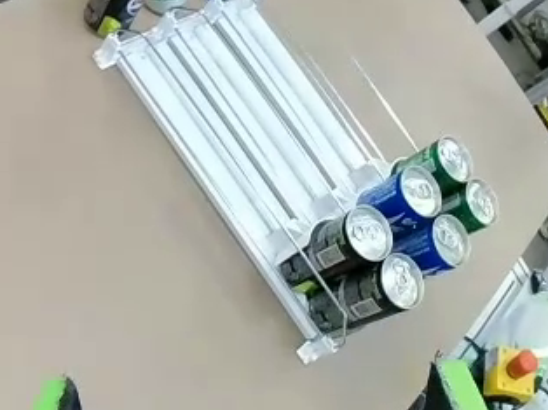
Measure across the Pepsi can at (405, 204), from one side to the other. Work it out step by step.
Physical size ≈ 5.2 cm
Edges: (389, 178), (418, 226)
Size in the image = sqrt((418 - 389)^2 + (226 - 178)^2) = 56 px
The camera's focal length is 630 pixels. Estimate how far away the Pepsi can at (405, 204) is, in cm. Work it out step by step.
Distance from the camera = focal length * physical size / size in the image = 630 * 5.2 / 56 = 58.5 cm
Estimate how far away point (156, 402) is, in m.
0.53
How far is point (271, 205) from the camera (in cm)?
65.3
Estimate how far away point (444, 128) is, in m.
0.85
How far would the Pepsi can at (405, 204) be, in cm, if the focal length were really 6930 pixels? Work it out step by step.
Distance from the camera = focal length * physical size / size in the image = 6930 * 5.2 / 56 = 643.5 cm
